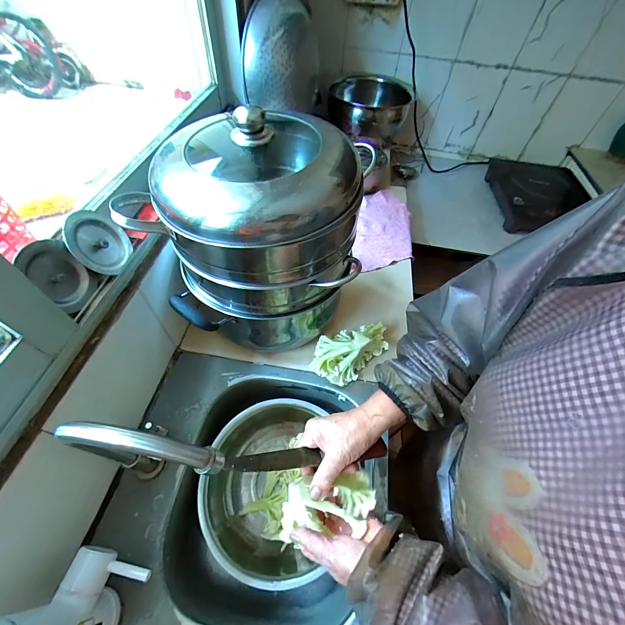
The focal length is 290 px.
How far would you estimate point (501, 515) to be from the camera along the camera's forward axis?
24.7cm

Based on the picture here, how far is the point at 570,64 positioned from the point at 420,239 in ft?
2.30

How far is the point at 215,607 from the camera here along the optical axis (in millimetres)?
405

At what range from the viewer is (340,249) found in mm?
425

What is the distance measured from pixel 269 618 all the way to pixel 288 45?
1051mm

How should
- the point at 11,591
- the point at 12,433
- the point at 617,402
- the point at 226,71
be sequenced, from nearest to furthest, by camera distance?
the point at 617,402, the point at 12,433, the point at 11,591, the point at 226,71

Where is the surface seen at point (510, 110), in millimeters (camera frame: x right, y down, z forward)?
(694, -710, 1019)

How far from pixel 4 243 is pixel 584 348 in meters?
0.59

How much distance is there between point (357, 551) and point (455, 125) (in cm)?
131.2

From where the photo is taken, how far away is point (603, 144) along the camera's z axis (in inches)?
40.29

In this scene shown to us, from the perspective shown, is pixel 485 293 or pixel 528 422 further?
pixel 485 293

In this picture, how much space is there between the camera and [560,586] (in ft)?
0.62

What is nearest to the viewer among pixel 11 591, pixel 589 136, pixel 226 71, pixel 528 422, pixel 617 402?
pixel 617 402

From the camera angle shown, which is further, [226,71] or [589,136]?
[589,136]

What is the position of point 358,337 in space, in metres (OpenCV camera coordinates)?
(0.079, 0.043, 0.502)

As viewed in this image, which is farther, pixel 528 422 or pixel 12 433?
pixel 12 433

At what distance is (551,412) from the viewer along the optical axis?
22.6 centimetres

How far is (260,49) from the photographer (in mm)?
625

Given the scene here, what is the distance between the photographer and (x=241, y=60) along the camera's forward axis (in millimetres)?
635

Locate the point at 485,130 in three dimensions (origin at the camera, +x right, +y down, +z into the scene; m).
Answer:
(0.642, -0.677, 1.078)

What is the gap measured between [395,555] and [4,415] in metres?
0.42

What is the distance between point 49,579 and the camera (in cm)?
35.5

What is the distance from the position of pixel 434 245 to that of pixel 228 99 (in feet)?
2.29
